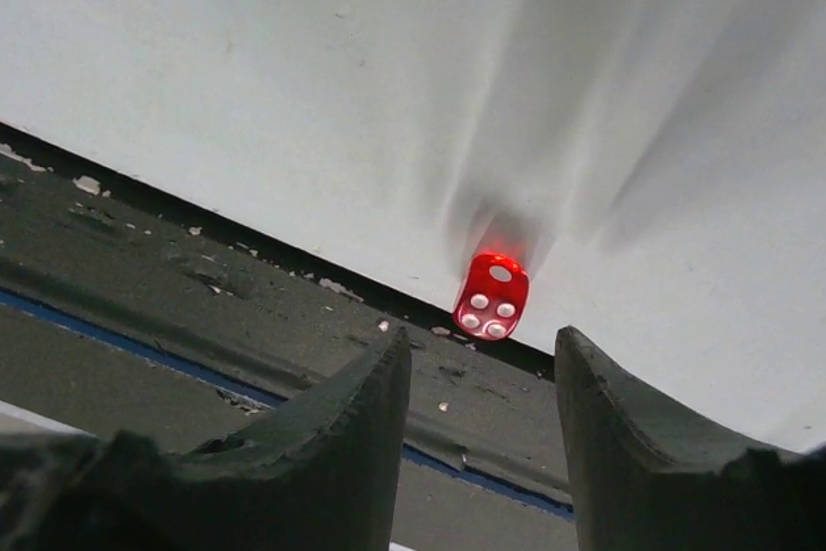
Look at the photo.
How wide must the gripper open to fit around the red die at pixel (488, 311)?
1.8 centimeters
